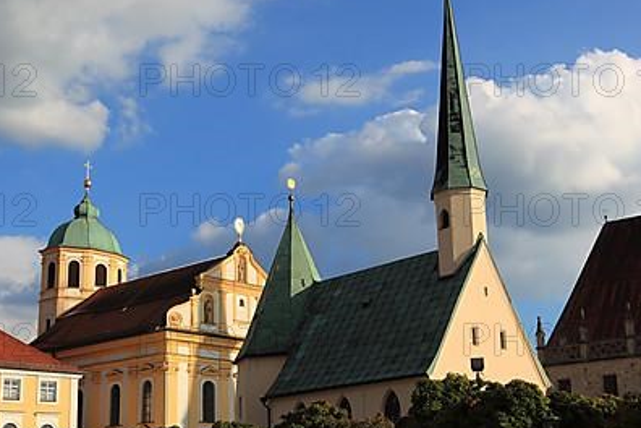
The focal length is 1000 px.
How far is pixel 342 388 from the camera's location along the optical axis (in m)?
53.0

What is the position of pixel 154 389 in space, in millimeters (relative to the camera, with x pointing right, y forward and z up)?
(-12394, 74332, -13120)

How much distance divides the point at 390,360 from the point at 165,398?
2719cm

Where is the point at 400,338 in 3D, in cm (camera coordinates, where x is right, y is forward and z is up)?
(419, 5245, -648)

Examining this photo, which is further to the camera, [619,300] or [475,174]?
[619,300]

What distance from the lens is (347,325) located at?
57028 mm

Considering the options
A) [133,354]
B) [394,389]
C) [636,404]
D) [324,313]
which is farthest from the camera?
[133,354]

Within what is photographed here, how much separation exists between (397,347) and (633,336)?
18.8 metres

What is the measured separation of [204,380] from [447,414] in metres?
47.4

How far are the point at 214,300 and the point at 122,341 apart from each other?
25.8 feet

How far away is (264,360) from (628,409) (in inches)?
1325

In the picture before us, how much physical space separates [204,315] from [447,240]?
2997cm

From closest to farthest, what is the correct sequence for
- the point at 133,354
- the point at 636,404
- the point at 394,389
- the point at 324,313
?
the point at 636,404, the point at 394,389, the point at 324,313, the point at 133,354

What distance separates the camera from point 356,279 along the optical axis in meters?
60.2

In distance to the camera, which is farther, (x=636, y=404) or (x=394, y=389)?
(x=394, y=389)

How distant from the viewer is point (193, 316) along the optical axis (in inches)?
3048

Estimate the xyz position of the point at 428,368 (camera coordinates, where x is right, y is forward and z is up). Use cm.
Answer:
(523, 4865, -751)

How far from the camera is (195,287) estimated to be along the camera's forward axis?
78.6 m

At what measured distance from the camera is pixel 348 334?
56.2 metres

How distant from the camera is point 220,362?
257ft

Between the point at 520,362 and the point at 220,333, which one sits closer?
the point at 520,362

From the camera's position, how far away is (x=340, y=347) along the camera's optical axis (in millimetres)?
55753

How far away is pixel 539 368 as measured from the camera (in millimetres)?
53145
